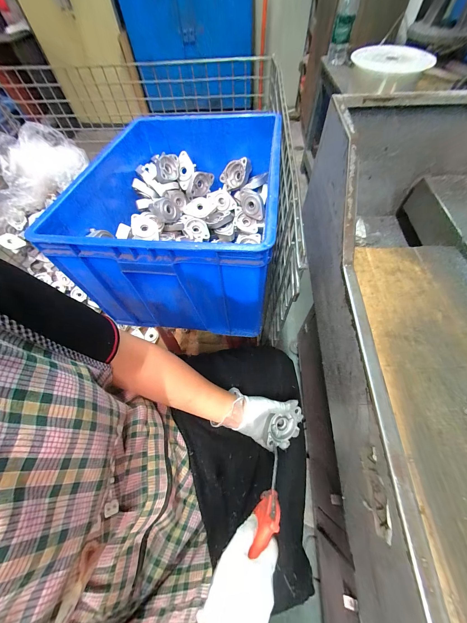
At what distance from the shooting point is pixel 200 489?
396 mm

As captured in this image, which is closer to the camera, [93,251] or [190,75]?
[93,251]

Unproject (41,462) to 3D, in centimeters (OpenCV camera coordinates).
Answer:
(-14.4, 11.3, 16.9)

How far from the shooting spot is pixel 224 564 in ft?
0.898

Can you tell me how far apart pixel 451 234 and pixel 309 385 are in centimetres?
61.9

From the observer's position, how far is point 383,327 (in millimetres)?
312

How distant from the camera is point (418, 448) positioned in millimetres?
235

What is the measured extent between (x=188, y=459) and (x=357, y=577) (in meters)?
0.270

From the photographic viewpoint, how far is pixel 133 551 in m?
0.304

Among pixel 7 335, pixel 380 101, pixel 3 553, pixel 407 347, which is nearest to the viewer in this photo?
pixel 3 553

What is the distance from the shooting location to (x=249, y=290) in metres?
0.411

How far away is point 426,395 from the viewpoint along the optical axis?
0.868 feet

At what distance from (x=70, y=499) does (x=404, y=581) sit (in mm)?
288

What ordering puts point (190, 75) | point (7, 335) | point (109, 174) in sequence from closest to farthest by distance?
1. point (7, 335)
2. point (109, 174)
3. point (190, 75)

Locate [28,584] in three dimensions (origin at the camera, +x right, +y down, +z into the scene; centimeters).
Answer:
(-13.7, 18.2, 15.1)

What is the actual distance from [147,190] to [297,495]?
0.817 meters

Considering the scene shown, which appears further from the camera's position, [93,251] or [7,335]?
[93,251]

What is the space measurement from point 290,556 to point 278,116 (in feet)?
3.244

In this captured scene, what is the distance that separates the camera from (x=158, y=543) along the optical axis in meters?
0.343

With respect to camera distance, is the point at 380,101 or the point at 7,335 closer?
the point at 7,335

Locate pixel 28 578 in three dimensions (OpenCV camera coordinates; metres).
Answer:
(-0.136, 0.177, 0.150)

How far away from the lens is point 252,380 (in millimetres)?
492

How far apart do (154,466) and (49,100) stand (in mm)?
1337
